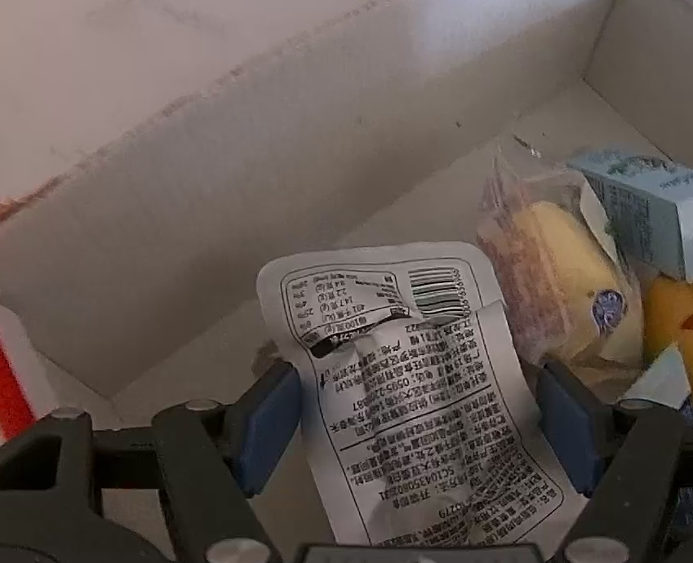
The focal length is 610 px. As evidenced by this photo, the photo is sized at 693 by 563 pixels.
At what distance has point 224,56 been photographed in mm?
305

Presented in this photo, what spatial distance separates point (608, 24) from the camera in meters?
0.252

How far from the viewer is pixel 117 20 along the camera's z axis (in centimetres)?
32.0

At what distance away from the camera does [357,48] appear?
0.564 ft

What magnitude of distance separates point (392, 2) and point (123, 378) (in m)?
0.164

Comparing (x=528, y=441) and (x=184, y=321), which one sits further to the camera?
(x=184, y=321)

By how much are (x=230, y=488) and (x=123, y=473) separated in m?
0.028

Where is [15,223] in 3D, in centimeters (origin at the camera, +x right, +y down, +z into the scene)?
(-8.2, -1.2, 13.5)

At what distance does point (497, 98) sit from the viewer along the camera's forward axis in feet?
0.815

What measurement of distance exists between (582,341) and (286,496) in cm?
11.6

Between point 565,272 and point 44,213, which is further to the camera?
point 565,272

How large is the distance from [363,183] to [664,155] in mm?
156

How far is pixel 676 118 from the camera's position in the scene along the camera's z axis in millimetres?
250

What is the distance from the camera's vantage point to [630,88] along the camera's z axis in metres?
0.264

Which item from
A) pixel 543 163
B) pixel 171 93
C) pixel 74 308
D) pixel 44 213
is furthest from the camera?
pixel 171 93

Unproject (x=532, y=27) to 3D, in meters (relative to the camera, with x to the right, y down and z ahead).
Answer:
(0.073, -0.101, 0.222)

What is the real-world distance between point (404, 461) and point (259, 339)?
104mm

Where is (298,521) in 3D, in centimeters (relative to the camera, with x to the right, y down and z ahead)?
(-1.9, 8.6, 20.7)

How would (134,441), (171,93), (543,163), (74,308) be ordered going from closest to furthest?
(134,441) < (74,308) < (543,163) < (171,93)

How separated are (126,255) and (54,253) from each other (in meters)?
0.025

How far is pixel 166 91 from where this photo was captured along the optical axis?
0.969ft

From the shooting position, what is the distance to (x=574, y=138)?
275mm
